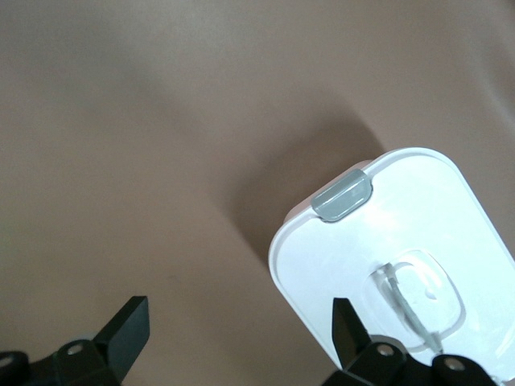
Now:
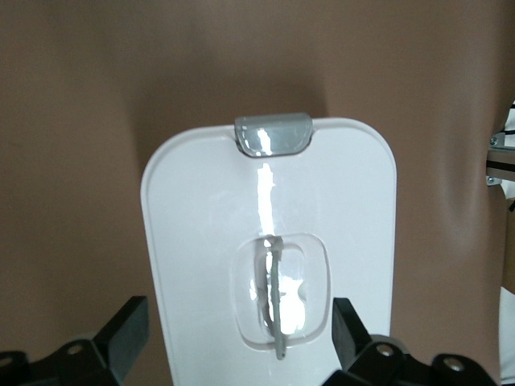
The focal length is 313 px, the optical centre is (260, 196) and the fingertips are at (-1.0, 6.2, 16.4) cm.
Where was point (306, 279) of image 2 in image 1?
[428, 283]
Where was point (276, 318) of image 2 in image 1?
[417, 323]
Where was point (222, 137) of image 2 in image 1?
[308, 220]
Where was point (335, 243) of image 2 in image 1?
[437, 246]
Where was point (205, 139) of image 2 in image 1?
[298, 228]
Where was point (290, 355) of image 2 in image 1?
[447, 346]
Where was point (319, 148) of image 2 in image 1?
[382, 187]
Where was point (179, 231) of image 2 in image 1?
[314, 295]
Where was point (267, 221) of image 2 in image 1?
[372, 258]
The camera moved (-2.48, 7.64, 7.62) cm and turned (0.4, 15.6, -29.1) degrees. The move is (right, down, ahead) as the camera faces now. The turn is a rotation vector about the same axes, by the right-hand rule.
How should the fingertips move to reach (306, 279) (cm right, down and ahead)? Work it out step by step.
Same point in image 1: (428, 283)
Lens distortion: small
Corrected for the turn = (428, 283) rotated by (-0.4, -15.6, 29.1) degrees = (277, 324)
Disparity in y = 324 - 279 = 45 px
Pixels from centre = 324 - 196 = 128 px
Depth = (focal length * move down - pixels from centre * move ahead) / disparity = (313 * 7.64 - 128 * 7.62) / 45 = (2391.32 - 975.36) / 45 = 1415.96 / 45 = 31.5 cm
Right of the camera ≈ 4.8 cm
Down from the camera ≈ 8.4 cm
From the fingertips = (right, down, depth) - fingertips = (4.8, 8.4, 31.5) - (-1.0, 6.2, 16.4) = (5.8, 2.2, 15.1) cm
Would closing now pinch that exact spot? no
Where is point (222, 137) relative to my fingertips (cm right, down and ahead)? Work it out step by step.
Same point in image 1: (308, 220)
Lens distortion: small
Corrected for the turn = (308, 220) rotated by (-0.4, -15.6, 29.1) degrees = (207, 221)
Disparity in y = 221 - 137 = 84 px
Pixels from centre = 221 - 196 = 25 px
Depth = (focal length * move down - pixels from centre * move ahead) / disparity = (313 * 7.64 - 25 * 7.62) / 84 = (2391.32 - 190.5) / 84 = 2200.82 / 84 = 26.2 cm
Right of the camera = (x - centre x) * depth / focal length = (222 - 260) * 26.2 / 313 = -3.2 cm
Down from the camera = (y - centre y) * depth / focal length = (137 - 196) * 26.2 / 313 = -4.9 cm
From the fingertips = (right, down, depth) - fingertips = (-3.2, -4.9, 26.2) - (-1.0, 6.2, 16.4) = (-2.2, -11.1, 9.8) cm
Would closing now pinch that exact spot? no
